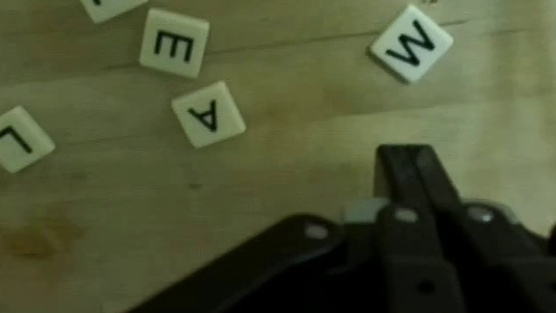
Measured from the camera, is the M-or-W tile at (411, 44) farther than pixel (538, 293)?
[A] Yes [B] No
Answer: [A]
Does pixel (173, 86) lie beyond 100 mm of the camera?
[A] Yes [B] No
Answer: [A]
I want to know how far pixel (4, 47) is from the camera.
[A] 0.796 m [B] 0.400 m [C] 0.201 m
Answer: [C]
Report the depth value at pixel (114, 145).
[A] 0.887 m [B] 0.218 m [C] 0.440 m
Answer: [B]
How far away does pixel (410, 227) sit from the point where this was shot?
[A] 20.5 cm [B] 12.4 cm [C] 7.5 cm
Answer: [B]
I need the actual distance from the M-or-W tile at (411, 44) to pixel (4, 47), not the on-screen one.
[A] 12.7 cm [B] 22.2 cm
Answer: [A]
